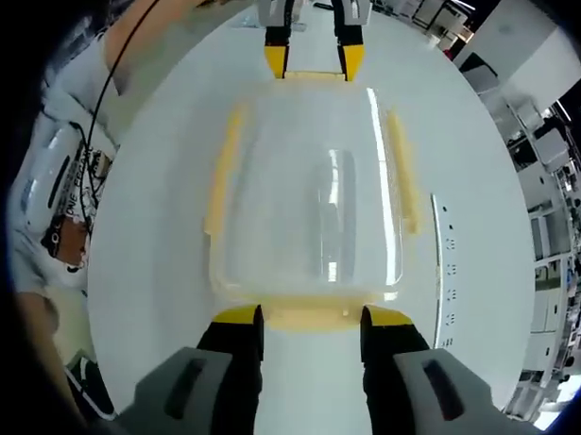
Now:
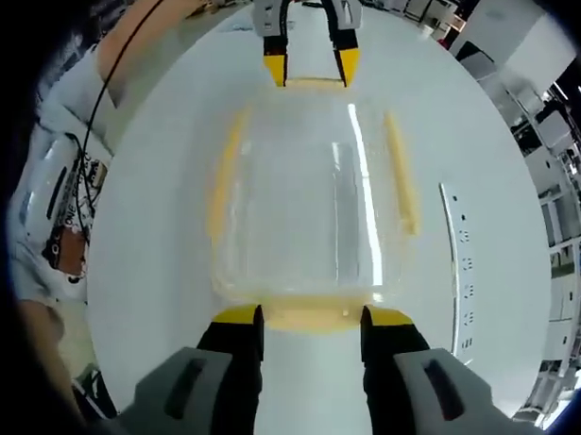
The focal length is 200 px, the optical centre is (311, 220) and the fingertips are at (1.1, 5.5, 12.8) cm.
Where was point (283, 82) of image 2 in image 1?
[283, 74]
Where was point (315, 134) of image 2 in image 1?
[314, 129]
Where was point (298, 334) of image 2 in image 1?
[297, 333]
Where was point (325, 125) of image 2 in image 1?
[324, 119]
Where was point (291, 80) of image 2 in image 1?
[291, 72]
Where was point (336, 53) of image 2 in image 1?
[340, 49]
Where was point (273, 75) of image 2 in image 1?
[272, 66]
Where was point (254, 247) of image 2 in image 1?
[251, 244]
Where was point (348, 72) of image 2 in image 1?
[350, 67]
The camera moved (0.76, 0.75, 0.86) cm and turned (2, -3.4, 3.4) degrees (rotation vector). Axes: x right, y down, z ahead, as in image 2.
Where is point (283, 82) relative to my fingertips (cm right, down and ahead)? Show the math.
Same point in image 1: (283, 74)
Lens distortion: too large to triangulate
Depth by eye ≈ 17.2 cm
Right of the camera ≈ -2.9 cm
Down from the camera ≈ -14.4 cm
From the fingertips = (right, down, depth) − fingertips = (-2.9, -14.4, 17.2) − (1.1, 5.5, 12.8) = (-4.0, -19.9, 4.4) cm
Between the fingers? no
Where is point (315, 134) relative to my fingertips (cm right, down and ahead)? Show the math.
Same point in image 1: (314, 129)
Lens distortion: small
With the camera's turn undone = (314, 129) rotated by (-2, 3.4, -3.4) degrees = (321, 137)
Disparity in x = 321 − 315 = 6 px, too small to triangulate
Depth by eye ≈ 25.8 cm
Right of the camera ≈ 0.5 cm
Down from the camera ≈ -11.8 cm
From the fingertips = (right, down, depth) − fingertips = (0.5, -11.8, 25.8) − (1.1, 5.5, 12.8) = (-0.6, -17.3, 13.0) cm
Between the fingers? no
